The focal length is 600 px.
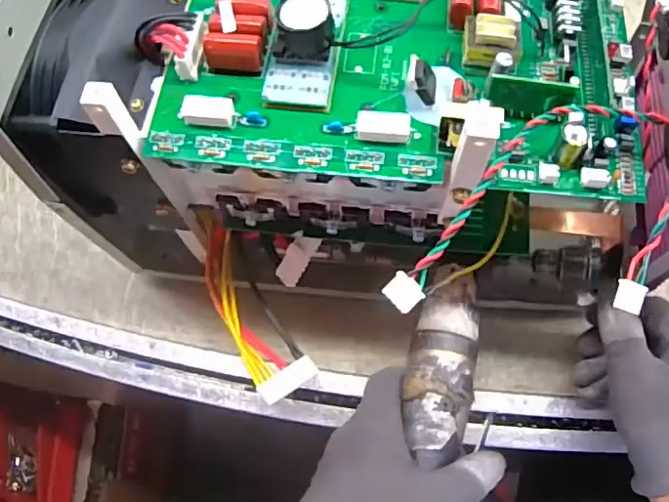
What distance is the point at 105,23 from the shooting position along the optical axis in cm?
27.5

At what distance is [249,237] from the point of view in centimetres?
39.5

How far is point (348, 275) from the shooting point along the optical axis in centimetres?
40.8

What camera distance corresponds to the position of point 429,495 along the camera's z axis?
28.6 centimetres

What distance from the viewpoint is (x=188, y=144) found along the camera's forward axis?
268 mm

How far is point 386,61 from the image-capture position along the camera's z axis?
273 millimetres

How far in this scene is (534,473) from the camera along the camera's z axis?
0.705 metres

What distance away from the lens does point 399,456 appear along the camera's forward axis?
30.5cm

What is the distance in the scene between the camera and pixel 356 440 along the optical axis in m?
0.317
